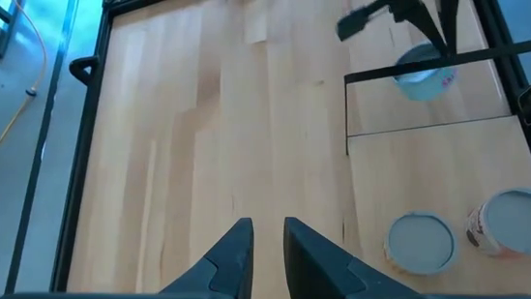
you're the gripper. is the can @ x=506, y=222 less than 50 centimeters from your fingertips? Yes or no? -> yes
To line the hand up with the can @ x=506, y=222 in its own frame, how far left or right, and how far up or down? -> 25.2 centimeters to the right / 8.9 centimeters down
